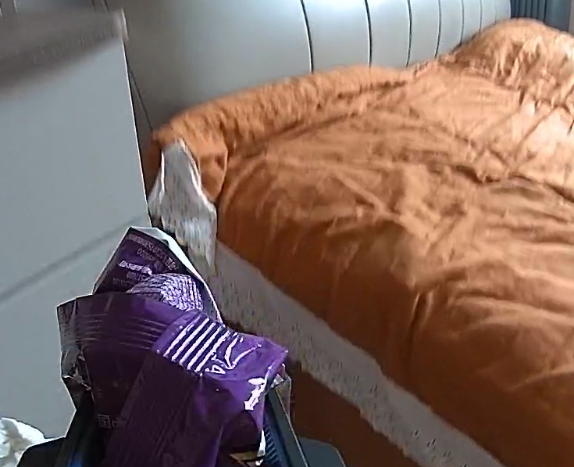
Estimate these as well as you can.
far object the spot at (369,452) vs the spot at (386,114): The spot at (386,114).
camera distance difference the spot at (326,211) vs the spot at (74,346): 47.9 centimetres.
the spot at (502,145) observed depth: 77.1 centimetres.
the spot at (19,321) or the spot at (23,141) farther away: The spot at (19,321).
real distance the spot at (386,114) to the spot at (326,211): 32.5 centimetres.
